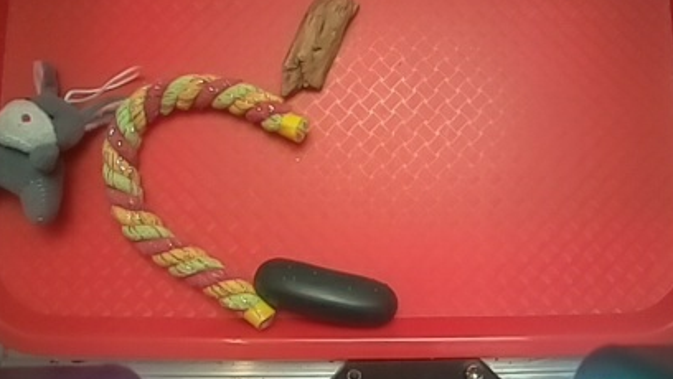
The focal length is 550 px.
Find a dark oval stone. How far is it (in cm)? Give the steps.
Position in the image: (324, 290)
Edge pixels: (254, 277), (395, 311)
Size in pixels = sqrt((395 - 254)^2 + (311 - 277)^2) = 145 px
Real size: about 7.1 cm
Depth = focal length * real size / size in pixels = 550 * 7.1 / 145 = 26.9 cm
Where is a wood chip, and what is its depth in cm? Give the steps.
Position in the image: (319, 38)
Edge pixels: (296, 35), (337, 53)
Size in pixels = sqrt((337 - 296)^2 + (53 - 35)^2) = 45 px
Real size: about 2.4 cm
Depth = focal length * real size / size in pixels = 550 * 2.4 / 45 = 29.3 cm
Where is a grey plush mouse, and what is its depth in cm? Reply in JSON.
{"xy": [20, 149], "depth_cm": 26.8}
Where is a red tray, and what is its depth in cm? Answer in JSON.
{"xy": [556, 124], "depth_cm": 29.4}
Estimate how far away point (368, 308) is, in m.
0.261
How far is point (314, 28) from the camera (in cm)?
28.9
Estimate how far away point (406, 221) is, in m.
0.289
